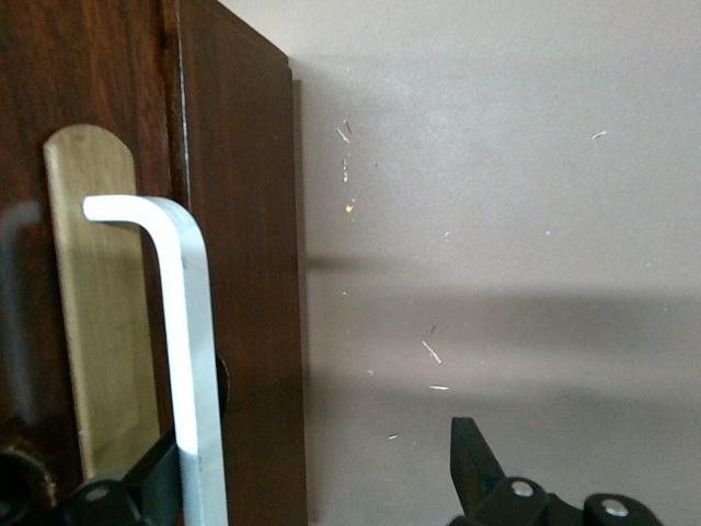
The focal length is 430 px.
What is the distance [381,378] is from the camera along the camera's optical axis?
272mm

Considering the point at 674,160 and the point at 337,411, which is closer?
the point at 674,160

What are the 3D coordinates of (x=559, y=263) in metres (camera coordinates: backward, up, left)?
(-0.234, 0.002, -0.114)

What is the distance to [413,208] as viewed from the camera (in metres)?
0.25

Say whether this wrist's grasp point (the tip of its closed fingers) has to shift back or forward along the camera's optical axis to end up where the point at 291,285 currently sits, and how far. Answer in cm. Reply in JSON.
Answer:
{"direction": "forward", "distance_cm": 9.3}

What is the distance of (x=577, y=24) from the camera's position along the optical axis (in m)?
0.22

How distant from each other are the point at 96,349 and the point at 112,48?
0.10 metres

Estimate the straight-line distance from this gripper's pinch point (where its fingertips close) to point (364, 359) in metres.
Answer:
0.11

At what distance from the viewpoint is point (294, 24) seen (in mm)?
258

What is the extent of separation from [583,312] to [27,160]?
0.825 feet

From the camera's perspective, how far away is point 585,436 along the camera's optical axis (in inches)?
9.49

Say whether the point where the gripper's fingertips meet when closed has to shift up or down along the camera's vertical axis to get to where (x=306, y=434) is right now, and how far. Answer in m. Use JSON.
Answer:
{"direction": "down", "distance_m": 0.053}

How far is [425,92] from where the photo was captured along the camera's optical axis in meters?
0.24

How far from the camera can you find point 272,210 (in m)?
0.23

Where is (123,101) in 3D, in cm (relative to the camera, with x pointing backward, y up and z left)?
(-14.0, 5.5, 7.7)

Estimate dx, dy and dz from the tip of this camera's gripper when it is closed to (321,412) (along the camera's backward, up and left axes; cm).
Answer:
(-12.2, -3.6, 1.2)

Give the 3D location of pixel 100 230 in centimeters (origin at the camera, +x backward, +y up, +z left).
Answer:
(-13.0, 1.1, 7.8)

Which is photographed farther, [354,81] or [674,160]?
[354,81]

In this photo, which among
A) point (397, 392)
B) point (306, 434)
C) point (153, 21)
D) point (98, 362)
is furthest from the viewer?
point (306, 434)

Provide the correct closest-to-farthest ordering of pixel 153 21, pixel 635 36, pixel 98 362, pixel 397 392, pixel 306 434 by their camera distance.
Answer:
pixel 98 362
pixel 153 21
pixel 635 36
pixel 397 392
pixel 306 434

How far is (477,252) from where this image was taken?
0.806ft

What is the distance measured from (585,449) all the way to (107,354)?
9.82 inches

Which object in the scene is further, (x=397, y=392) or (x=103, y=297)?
(x=397, y=392)

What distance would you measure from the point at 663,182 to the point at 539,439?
0.514 ft

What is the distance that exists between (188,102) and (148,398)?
0.11m

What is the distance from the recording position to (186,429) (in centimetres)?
12.4

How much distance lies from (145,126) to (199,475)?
117mm
